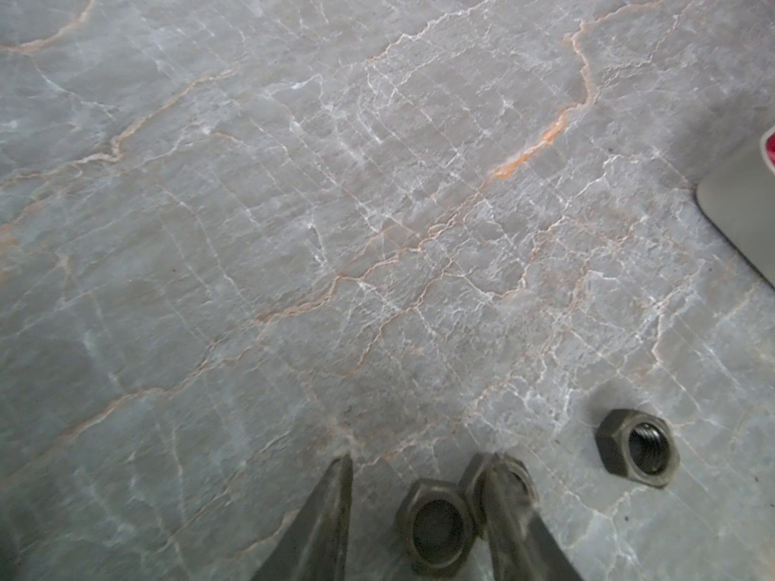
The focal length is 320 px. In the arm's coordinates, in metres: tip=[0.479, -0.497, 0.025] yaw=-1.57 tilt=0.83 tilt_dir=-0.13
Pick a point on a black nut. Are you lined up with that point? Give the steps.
Black nut: pixel (437, 526)
Where the gripper would land, going straight down: (409, 468)
Offset right in the image: about 0.008 m
Offset up in the image: about -0.015 m
Image right, in the arm's axes = (cos(yaw), sin(yaw)) = (cos(-1.57), sin(-1.57)) = (0.001, -1.000)
Image up, in the arm's axes = (-sin(yaw), cos(yaw)) = (1.000, 0.001)
Move = offset right * image right + offset up * image up = 0.008 * (0.001, -1.000) + (-0.015) * (1.000, 0.001) = (-0.015, -0.008) m
New position = tip + move = (0.479, -0.497) + (-0.015, -0.008) = (0.464, -0.505) m
Distance to move = sqrt((-0.015)^2 + (-0.008)^2) = 0.017 m
Lined up (within 0.02 m)? 0.017 < 0.02, so yes
